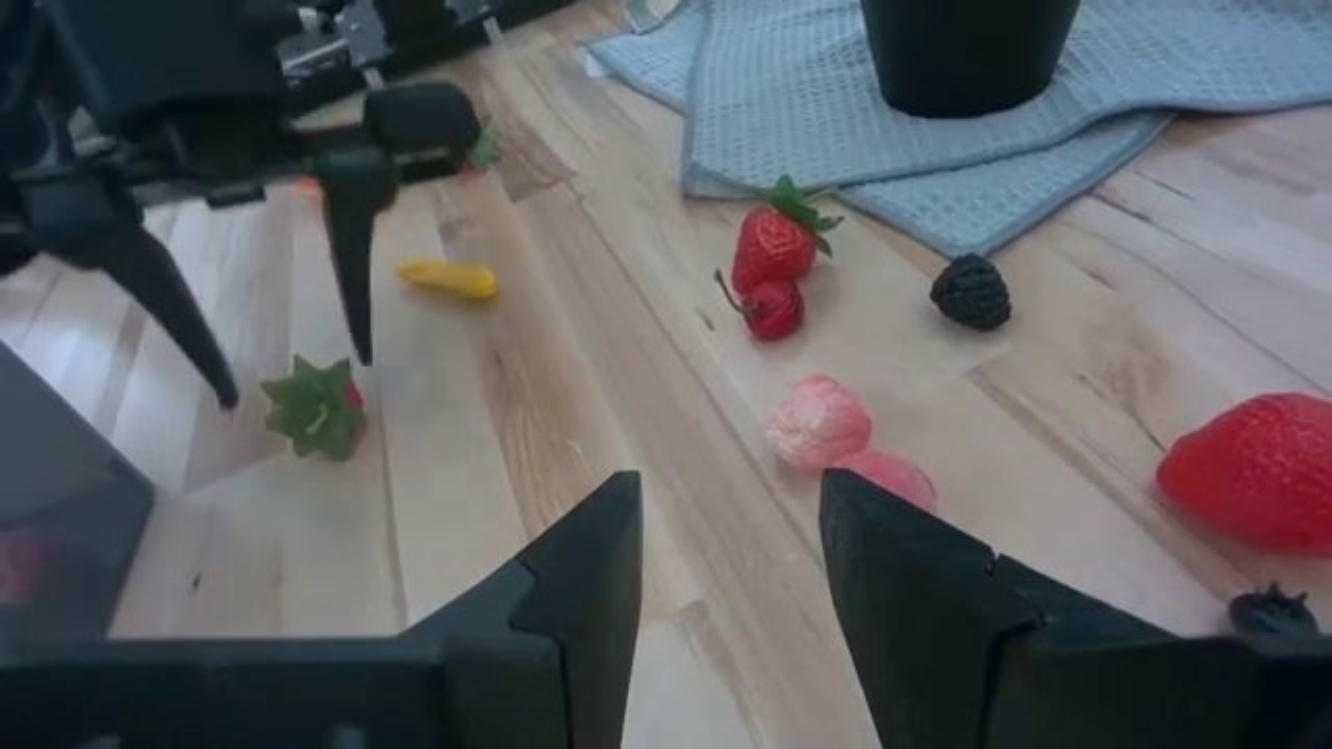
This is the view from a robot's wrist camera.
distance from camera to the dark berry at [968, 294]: 22.9 cm
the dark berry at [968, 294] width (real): 2.6 cm
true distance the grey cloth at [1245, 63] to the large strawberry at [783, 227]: 22.5 cm
